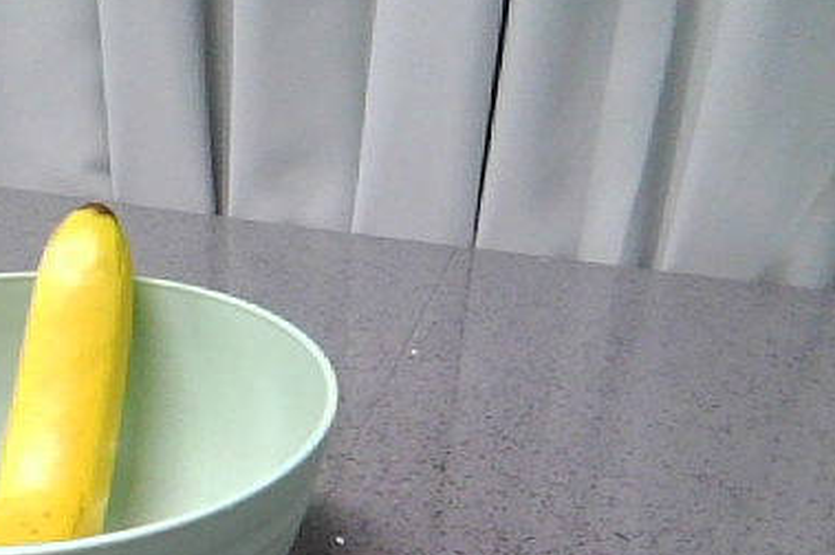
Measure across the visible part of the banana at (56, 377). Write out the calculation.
Physical size ≈ 3.8 cm
Edges: (19, 370), (124, 391)
Size in the image = sqrt((124 - 19)^2 + (391 - 370)^2) = 107 px
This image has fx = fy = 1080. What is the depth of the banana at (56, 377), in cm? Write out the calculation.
Distance from the camera = focal length * physical size / size in the image = 1080 * 3.8 / 107 = 38.4 cm
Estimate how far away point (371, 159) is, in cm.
77.6
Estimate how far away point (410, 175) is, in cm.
77.3
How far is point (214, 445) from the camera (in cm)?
41.4
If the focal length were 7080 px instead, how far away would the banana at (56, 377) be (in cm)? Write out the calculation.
Distance from the camera = focal length * physical size / size in the image = 7080 * 3.8 / 107 = 251.4 cm
